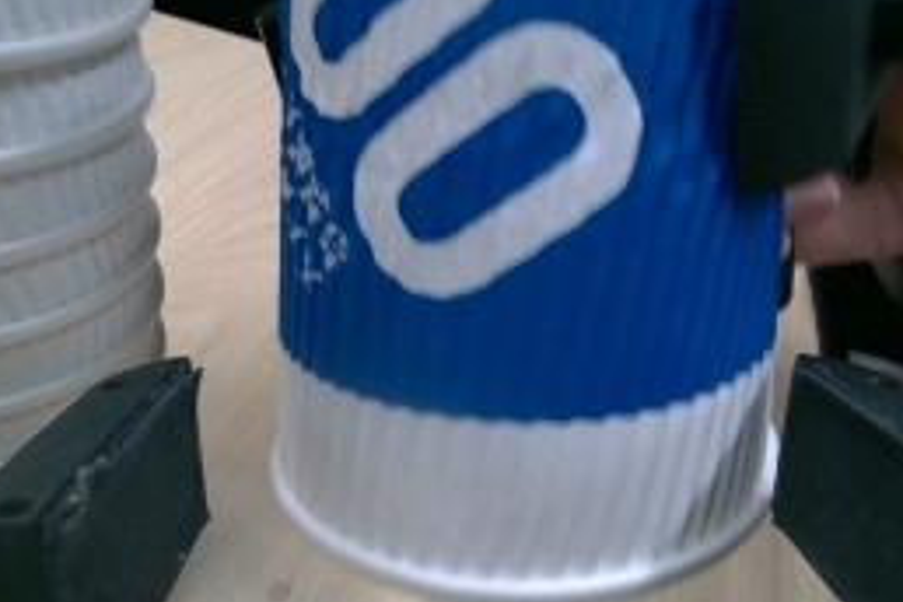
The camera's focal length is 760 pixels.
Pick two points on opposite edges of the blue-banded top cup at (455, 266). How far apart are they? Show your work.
Real size ≈ 5.9 cm
Edge pixels: (281, 266), (775, 266)
Apparent size = 775 − 281 = 494 px
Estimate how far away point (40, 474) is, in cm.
6.9
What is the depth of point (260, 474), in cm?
23.1
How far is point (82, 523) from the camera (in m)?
0.067
